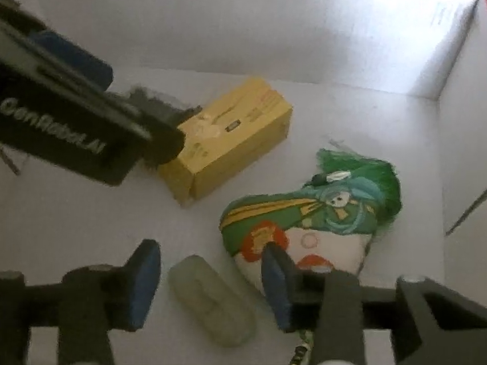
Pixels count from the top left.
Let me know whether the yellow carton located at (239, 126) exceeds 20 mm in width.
Yes
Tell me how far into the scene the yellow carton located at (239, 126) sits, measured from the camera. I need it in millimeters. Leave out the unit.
232
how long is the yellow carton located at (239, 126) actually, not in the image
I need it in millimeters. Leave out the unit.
82
